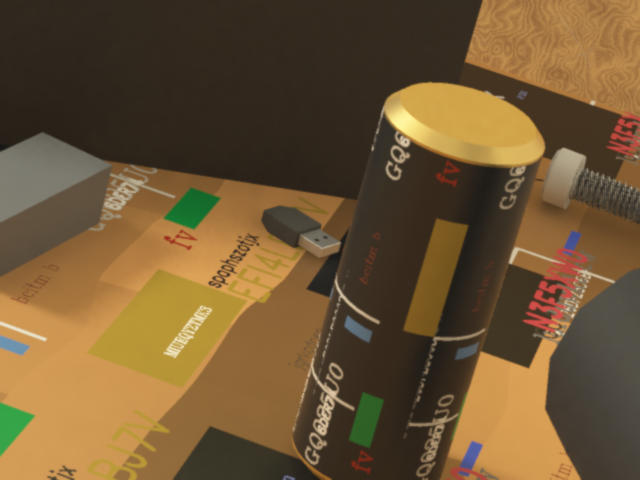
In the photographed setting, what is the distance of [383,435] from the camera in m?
0.788

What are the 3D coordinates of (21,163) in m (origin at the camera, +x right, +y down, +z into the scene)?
(-0.112, -0.029, 0.905)

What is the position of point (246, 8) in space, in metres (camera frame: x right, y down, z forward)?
(-0.029, -0.092, 0.961)

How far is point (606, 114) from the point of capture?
3.820 ft

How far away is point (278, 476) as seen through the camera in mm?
803

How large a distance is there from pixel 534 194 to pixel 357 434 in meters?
0.294

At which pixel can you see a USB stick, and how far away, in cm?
(298,230), 95.2 cm

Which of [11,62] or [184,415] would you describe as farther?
[11,62]

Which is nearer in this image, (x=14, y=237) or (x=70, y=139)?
(x=14, y=237)

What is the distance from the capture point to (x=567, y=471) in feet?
2.796

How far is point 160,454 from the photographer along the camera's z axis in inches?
31.39

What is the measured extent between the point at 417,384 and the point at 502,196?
7.1cm

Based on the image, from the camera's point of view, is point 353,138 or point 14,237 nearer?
point 14,237

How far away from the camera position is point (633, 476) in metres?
0.648

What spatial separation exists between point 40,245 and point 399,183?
0.629ft

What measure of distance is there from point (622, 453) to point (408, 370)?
0.437 ft

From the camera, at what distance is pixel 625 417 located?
0.661 meters

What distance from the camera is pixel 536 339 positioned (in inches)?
36.87
